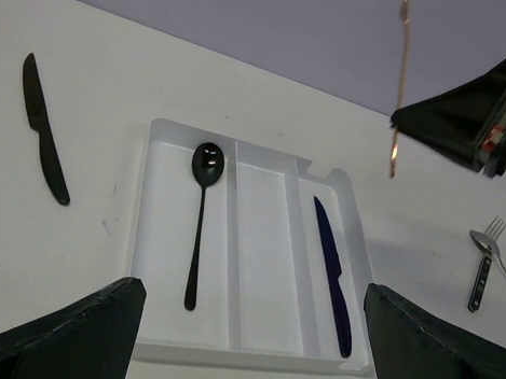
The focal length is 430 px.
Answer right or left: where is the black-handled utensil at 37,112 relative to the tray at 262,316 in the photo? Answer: Left
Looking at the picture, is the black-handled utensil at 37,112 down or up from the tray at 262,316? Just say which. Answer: Up
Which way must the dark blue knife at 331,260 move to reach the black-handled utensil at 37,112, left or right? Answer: Left
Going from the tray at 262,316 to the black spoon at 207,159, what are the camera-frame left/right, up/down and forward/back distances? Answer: 0.062 m left, then 0.168 m up, then 0.047 m forward
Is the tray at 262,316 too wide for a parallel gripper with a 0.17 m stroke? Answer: Yep
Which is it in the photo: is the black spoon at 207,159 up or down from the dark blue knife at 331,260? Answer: Up
